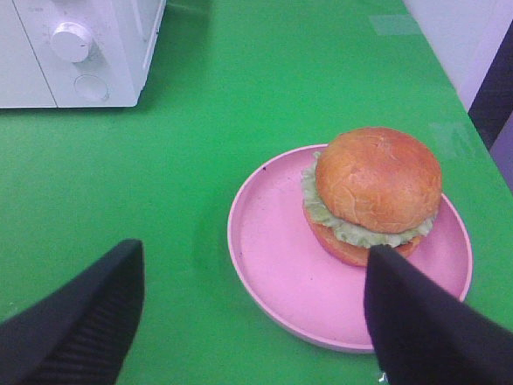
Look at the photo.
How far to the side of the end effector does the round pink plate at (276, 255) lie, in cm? right by 2.0 centimeters
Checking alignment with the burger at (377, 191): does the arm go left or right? right
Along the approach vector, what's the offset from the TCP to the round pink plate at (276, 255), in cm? about 23.2 centimeters
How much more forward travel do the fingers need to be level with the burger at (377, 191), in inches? about 7.8 inches
